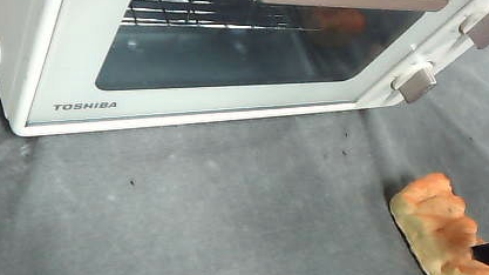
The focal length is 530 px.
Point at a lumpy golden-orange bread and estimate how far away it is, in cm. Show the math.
Position in the image: (434, 225)
Edge pixels: (414, 254), (473, 221)
Size in the image = sqrt((473 - 414)^2 + (254 - 221)^2) = 68 px
True size ≈ 5.5 cm
Depth = focal length * true size / size in the image = 530 * 5.5 / 68 = 42.9 cm
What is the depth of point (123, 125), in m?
0.369
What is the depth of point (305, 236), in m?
0.431
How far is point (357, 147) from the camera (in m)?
0.510
